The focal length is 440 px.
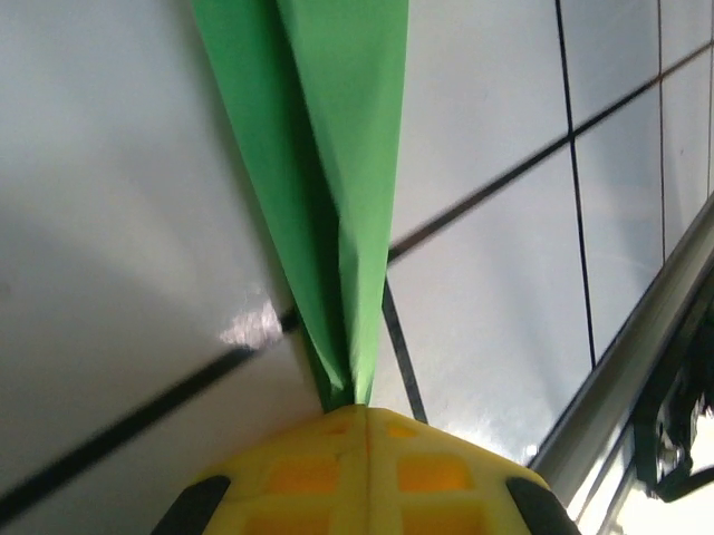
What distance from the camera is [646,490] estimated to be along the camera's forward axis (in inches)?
10.14

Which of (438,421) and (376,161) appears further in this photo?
(438,421)

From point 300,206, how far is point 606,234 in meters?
0.154

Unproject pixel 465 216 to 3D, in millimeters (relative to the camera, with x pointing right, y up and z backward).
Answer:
(29, 14, -115)

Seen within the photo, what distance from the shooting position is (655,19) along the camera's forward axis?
0.194 meters

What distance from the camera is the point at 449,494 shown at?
60 mm

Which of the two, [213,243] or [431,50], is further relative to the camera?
[431,50]

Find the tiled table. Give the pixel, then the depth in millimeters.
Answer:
(251, 326), 77 millimeters

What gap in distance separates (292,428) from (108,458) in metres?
0.031

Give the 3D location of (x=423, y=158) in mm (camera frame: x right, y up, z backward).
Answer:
(16, 26, -102)

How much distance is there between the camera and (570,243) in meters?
0.160

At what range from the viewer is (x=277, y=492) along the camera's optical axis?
6.4 cm

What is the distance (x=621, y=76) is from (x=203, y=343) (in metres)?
0.191

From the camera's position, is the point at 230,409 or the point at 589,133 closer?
the point at 230,409

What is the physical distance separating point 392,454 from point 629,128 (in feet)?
0.607

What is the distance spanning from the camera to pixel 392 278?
9.9 centimetres

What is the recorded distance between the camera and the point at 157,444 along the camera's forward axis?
0.068m

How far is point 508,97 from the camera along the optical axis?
0.403 ft
